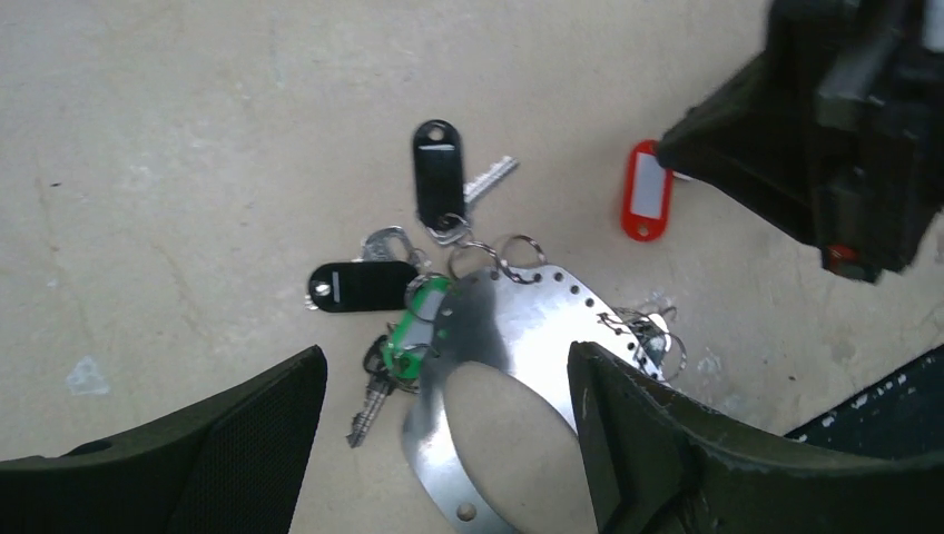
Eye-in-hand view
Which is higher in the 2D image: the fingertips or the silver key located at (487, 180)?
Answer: The silver key located at (487, 180)
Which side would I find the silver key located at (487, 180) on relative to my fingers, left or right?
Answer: Right
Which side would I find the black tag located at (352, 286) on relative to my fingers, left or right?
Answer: Left
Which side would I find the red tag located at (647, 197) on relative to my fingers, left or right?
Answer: Right
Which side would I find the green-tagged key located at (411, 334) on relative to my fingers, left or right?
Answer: Left
